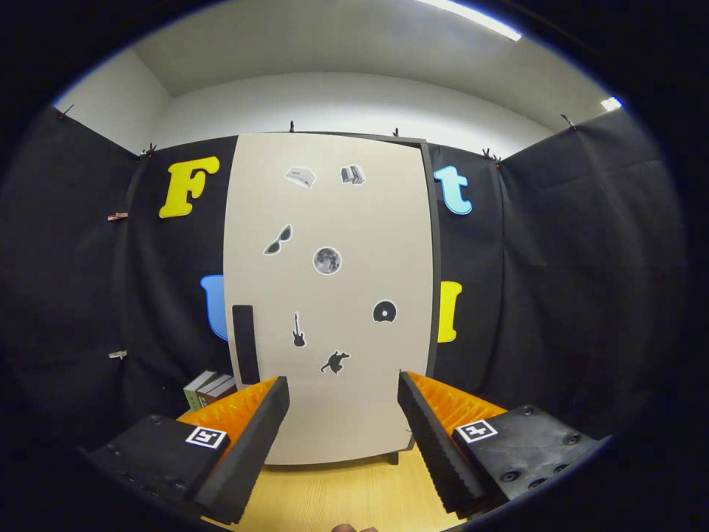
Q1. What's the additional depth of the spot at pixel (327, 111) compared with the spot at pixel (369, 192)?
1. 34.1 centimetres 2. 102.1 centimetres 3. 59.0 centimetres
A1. 3

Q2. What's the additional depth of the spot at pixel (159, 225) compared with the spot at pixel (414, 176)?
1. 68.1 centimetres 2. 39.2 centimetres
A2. 2

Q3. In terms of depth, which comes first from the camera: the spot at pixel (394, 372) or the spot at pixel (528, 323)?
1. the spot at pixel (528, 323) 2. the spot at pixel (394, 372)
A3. 2

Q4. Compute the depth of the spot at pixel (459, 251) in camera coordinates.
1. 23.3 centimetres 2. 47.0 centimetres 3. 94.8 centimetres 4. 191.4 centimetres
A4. 3

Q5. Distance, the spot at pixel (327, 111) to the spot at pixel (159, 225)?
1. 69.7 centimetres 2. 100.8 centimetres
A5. 2

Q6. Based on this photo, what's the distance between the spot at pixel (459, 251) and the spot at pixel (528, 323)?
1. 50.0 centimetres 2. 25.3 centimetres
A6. 1

